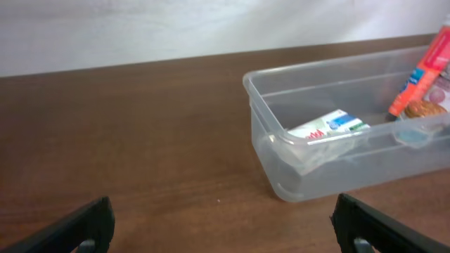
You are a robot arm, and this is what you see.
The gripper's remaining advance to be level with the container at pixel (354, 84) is 0.222m.
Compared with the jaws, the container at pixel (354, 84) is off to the right.
